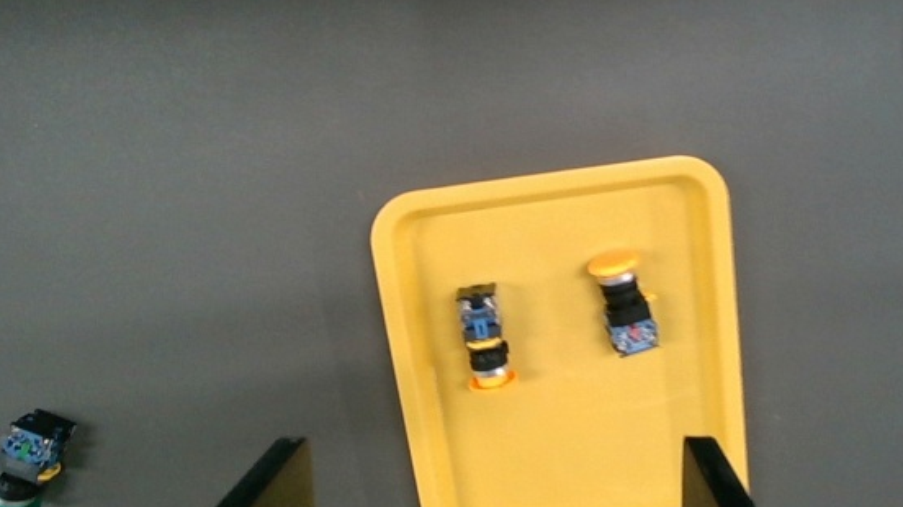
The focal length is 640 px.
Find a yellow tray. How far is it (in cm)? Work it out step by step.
Pixel: (548, 471)
Endpoints: (401, 396), (738, 350)
Span in the image = sqrt((738 - 401)^2 + (396 - 350)^2) = 340 px
Physical span: about 26.6 cm
Distance from the camera = focal length * physical span / span in the image = 640 * 26.6 / 340 = 50.1 cm
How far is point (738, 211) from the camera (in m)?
0.504
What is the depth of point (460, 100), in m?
0.477
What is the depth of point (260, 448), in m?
0.521
